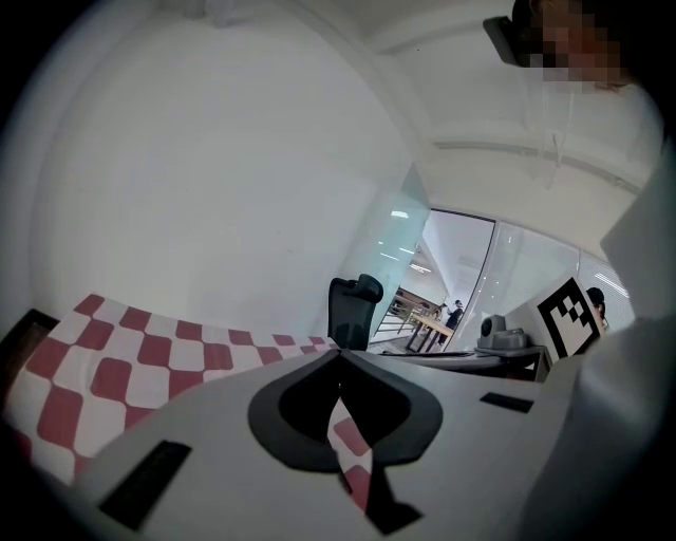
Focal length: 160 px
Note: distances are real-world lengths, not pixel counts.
The vector from the spot at (351, 284) to the spot at (456, 218) has a length of 198.4 cm.
Between the spot at (275, 220) and the spot at (444, 258), the more distant from the lens is the spot at (444, 258).
From where the picture was taken, the spot at (364, 238) is about 141.3 cm away.
From where the picture was taken, the spot at (429, 373) is about 6.3 cm away.
The spot at (351, 284) sits 103.0 cm from the camera.
Between the spot at (269, 187) and the spot at (456, 218), the lens is nearest to the spot at (269, 187).
